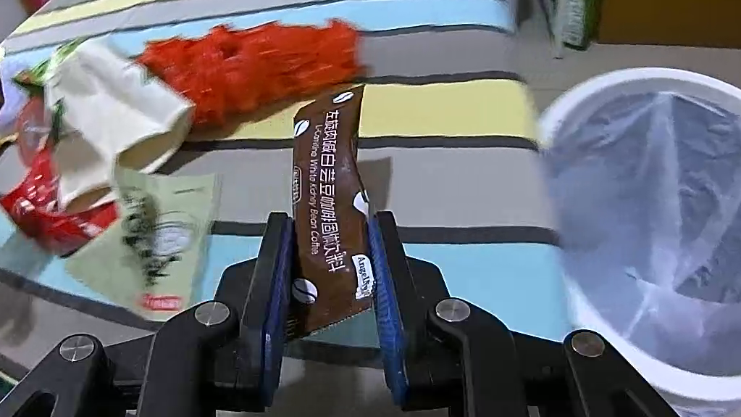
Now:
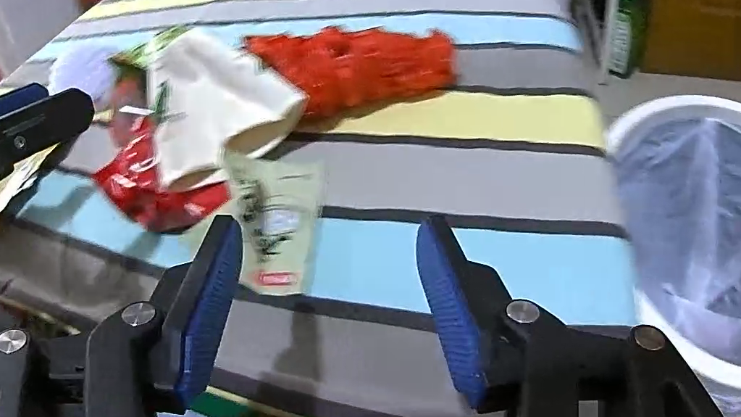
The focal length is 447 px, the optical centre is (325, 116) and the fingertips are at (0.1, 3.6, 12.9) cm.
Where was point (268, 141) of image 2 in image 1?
[160, 155]
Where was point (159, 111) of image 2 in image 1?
[56, 130]
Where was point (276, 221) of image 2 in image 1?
[167, 240]
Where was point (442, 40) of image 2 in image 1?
[345, 29]
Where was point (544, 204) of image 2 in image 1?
[458, 207]
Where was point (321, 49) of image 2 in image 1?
[211, 51]
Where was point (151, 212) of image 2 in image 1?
[50, 236]
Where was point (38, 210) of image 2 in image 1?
out of view
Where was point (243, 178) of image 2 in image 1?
[131, 196]
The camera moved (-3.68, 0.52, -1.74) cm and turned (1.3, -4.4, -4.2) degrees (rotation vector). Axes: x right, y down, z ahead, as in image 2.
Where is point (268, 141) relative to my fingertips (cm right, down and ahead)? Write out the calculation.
Match in image 1: (160, 155)
Lens distortion: too large to triangulate
Depth ≈ 23.5 cm
Right of the camera = (x - centre x) × depth / focal length = (268 - 325) × 23.5 / 447 = -3.0 cm
Down from the camera = (y - centre y) × depth / focal length = (141 - 116) × 23.5 / 447 = 1.3 cm
From the fingertips = (right, down, depth) - fingertips = (-3.0, 1.3, 23.5) - (0.1, 3.6, 12.9) = (-3.1, -2.3, 10.6) cm
Is that point where the fingertips would close? no
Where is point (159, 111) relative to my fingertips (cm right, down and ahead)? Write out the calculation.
Match in image 1: (56, 130)
Lens distortion: too large to triangulate
Depth ≈ 24.1 cm
Right of the camera ≈ -9.4 cm
Down from the camera ≈ -0.3 cm
From the fingertips = (right, down, depth) - fingertips = (-9.4, -0.3, 24.1) - (0.1, 3.6, 12.9) = (-9.5, -3.9, 11.2) cm
Is that point where the fingertips would close? no
